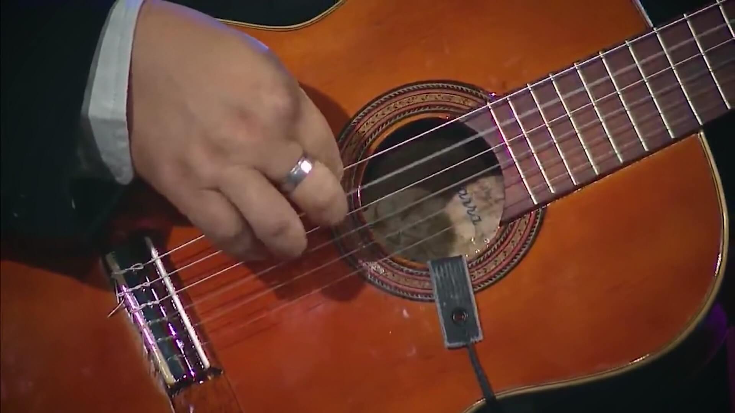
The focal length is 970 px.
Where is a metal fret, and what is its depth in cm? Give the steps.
Pixel: (552, 136)
Endpoints: (528, 84), (575, 184)
Size in pixels = √((575 - 528)² + (184 - 84)²) = 110 px
Actual size ≈ 6.2 cm
Depth = focal length × actual size / size in pixels = 970 × 6.2 / 110 = 54.7 cm
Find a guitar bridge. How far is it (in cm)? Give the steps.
Pixel: (159, 314)
Endpoints: (123, 245), (193, 382)
Size in pixels = √((193 - 123)² + (382 - 245)²) = 154 px
Actual size ≈ 8.1 cm
Depth = focal length × actual size / size in pixels = 970 × 8.1 / 154 = 51.0 cm
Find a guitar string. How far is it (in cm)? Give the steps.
Pixel: (321, 266)
Endpoints: (140, 306), (696, 94)
Size in pixels = √((696 - 140)² + (306 - 94)²) = 595 px
Actual size ≈ 32.1 cm
Depth = focal length × actual size / size in pixels = 970 × 32.1 / 595 = 52.3 cm
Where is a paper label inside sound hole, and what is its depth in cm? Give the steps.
Pixel: (441, 213)
Endpoints: (373, 231), (502, 208)
Size in pixels = √((502 - 373)² + (231 - 208)²) = 131 px
Actual size ≈ 8.1 cm
Depth = focal length × actual size / size in pixels = 970 × 8.1 / 131 = 60.0 cm
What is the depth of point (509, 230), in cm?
54.5
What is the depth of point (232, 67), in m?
0.46
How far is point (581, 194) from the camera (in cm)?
54.3
